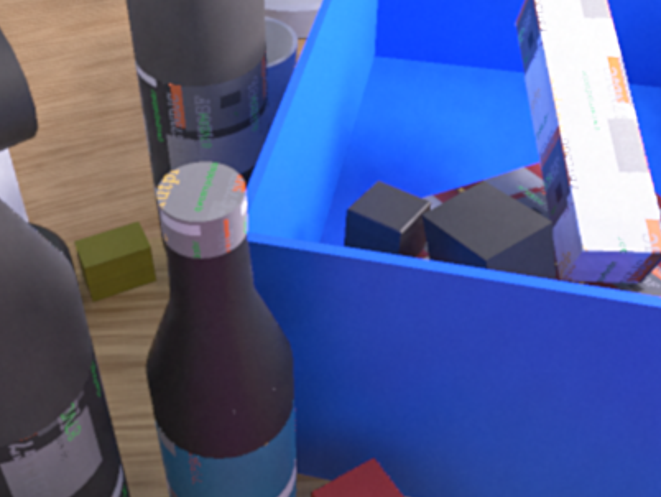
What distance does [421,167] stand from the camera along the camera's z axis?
0.664 m

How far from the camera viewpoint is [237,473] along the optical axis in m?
0.374

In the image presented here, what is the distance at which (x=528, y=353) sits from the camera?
386mm

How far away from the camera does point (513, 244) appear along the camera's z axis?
18.24 inches

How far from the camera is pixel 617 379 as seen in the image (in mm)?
386
